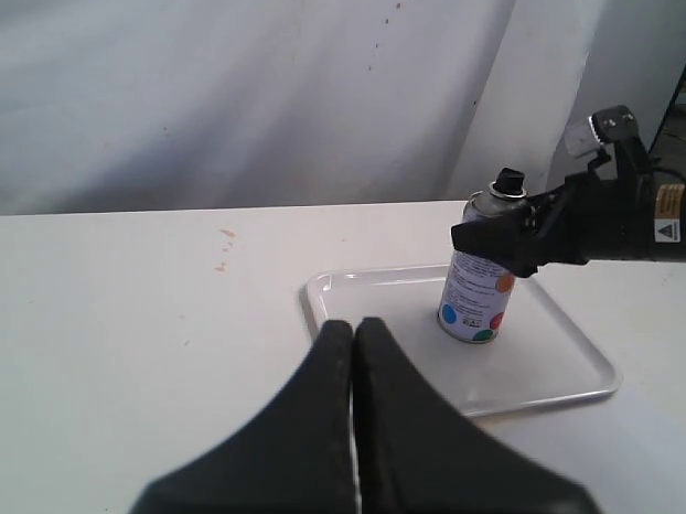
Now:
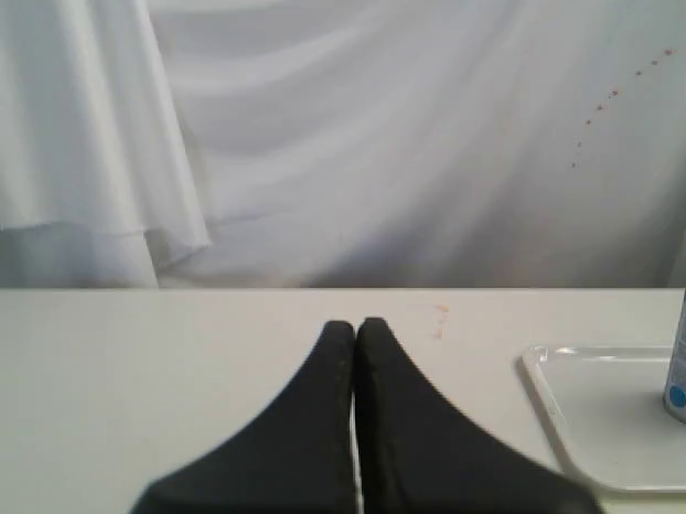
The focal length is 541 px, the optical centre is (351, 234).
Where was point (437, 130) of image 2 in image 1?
[218, 19]
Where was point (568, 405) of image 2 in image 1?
hidden
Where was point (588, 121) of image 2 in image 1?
[382, 22]
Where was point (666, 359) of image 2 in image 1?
[443, 277]
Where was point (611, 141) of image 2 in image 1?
[403, 45]
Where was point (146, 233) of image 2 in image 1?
out of view
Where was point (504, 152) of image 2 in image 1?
[296, 51]
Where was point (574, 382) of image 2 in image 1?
[358, 306]
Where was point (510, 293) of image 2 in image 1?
[302, 210]
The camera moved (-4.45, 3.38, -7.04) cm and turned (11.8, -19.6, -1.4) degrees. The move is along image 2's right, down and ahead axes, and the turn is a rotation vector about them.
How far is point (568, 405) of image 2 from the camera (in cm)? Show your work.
In image 1: hidden, so can't triangulate
Depth ≈ 53.8 cm
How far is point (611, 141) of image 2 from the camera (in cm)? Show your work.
In image 1: (403, 45)
Lens distortion: small
Without the rotation = (403, 45) rotated by (-11.8, 19.6, 1.4) degrees = (600, 156)
Parallax in y = 156 - 141 = 15 px
Pixels from centre = 156 - 234 = -78 px
Depth = (focal length * move down - pixels from centre * move ahead) / parallax = (541 * 3.38 - (-78) * (-7.04)) / 15 = (1828.58 - 549.12) / 15 = 1279.46 / 15 = 85.3 cm
